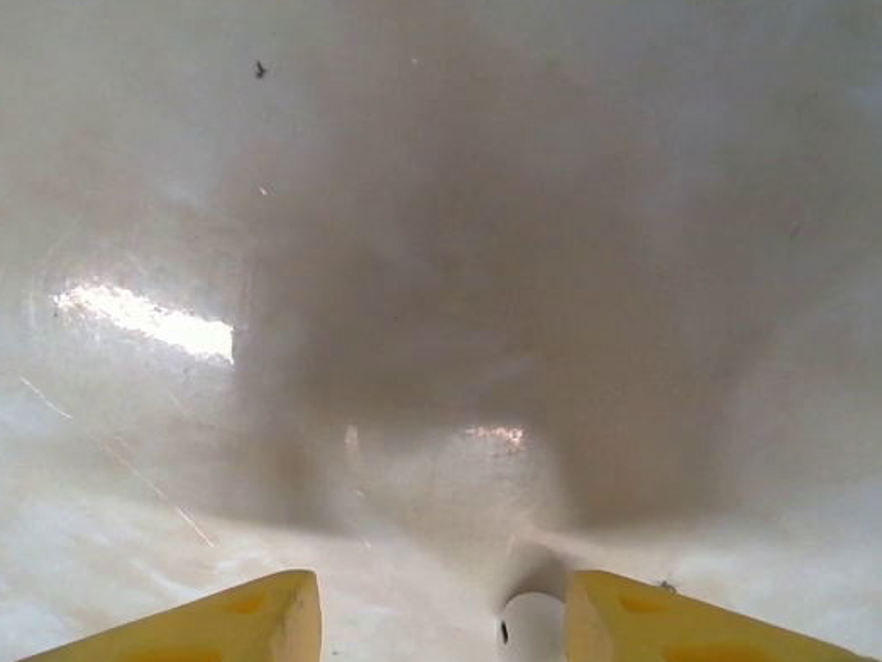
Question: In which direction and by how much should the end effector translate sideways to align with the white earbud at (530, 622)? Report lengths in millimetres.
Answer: right by 14 millimetres

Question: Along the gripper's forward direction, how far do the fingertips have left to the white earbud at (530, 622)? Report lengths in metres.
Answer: 0.007 metres

